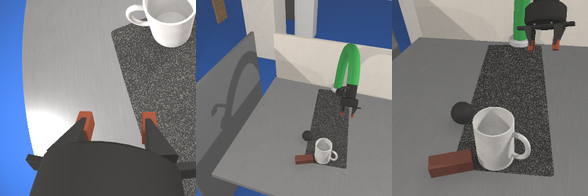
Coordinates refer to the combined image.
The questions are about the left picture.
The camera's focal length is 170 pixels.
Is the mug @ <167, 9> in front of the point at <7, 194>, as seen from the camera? yes
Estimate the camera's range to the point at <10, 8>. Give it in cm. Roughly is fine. about 161 centimetres
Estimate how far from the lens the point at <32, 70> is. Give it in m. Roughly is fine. about 0.43 metres
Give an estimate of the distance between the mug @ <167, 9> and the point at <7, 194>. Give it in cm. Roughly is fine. about 232 centimetres
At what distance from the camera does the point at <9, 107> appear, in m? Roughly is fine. about 1.52 metres
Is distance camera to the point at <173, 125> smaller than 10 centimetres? no
